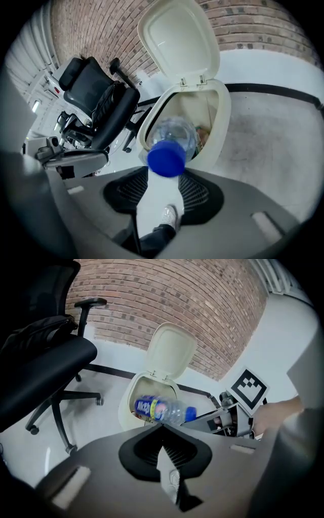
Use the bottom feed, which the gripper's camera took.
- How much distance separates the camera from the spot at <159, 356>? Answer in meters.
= 0.314
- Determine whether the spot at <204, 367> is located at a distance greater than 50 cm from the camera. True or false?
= True
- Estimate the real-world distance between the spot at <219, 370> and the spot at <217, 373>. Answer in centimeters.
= 7.1
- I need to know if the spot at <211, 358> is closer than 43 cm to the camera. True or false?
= False
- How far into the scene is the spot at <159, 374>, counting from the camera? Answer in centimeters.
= 35.7
